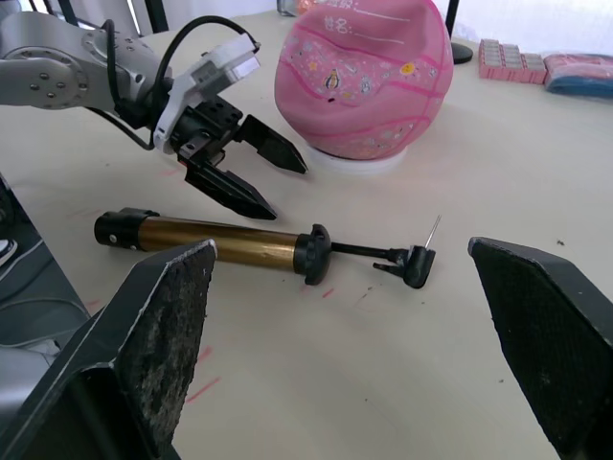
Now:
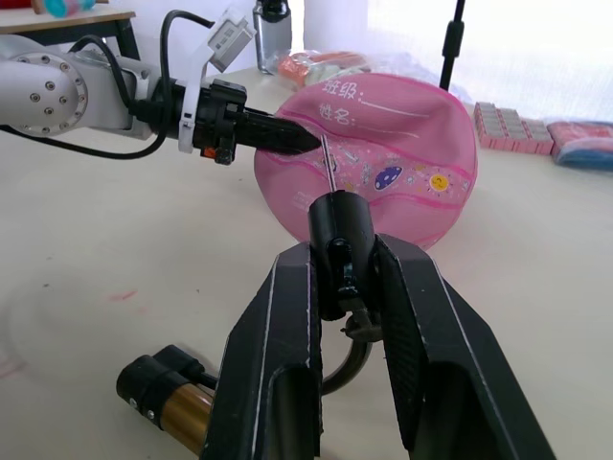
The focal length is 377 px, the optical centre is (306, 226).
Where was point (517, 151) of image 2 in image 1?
[513, 81]
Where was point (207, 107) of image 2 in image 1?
moved
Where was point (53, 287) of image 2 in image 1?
[110, 165]
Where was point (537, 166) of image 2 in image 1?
[528, 92]
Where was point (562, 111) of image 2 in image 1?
[564, 47]
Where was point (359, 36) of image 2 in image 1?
out of view
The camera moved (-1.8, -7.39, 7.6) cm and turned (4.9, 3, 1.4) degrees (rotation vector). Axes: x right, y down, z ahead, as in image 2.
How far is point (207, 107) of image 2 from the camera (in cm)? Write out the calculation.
Match in image 1: it moved, so can't triangulate
Estimated depth: about 27.7 cm
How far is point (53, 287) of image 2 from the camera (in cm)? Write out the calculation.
Match in image 1: (110, 165)
Lens distortion: small
Without the rotation = (110, 165) rotated by (-4.9, -3, -1.4) degrees = (85, 202)
Parallax in y = 202 - 287 = -85 px
Pixels from centre = 202 - 226 = -24 px
Depth = (focal length * move down - pixels from centre * move ahead) / parallax = (377 * (-7.39) - (-24) * 7.6) / (-85) = (-2786.03 - (-182.4)) / (-85) = -2603.63 / (-85) = 30.6 cm
